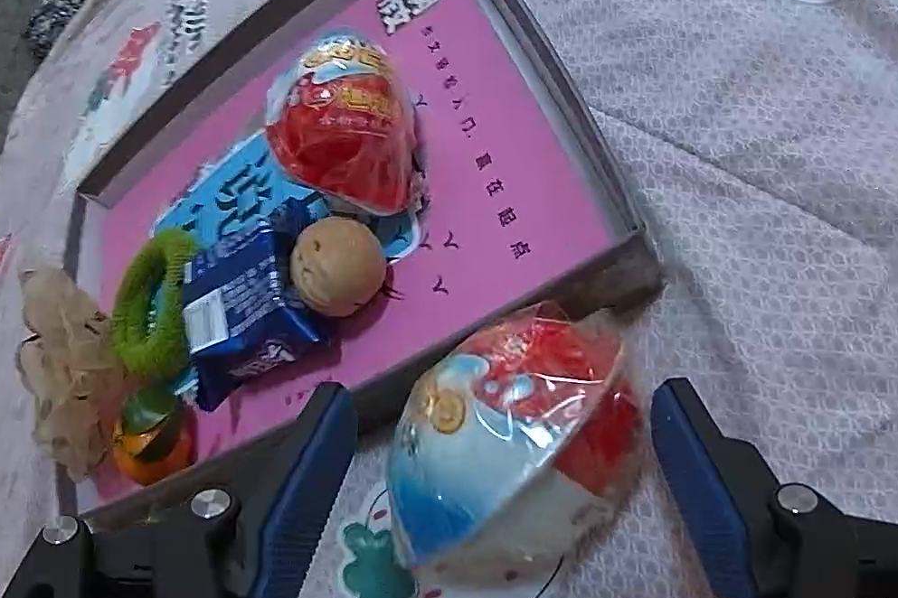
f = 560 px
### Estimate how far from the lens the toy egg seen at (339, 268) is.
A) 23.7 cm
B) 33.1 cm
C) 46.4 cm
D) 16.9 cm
D)

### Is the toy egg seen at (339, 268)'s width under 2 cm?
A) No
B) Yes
A)

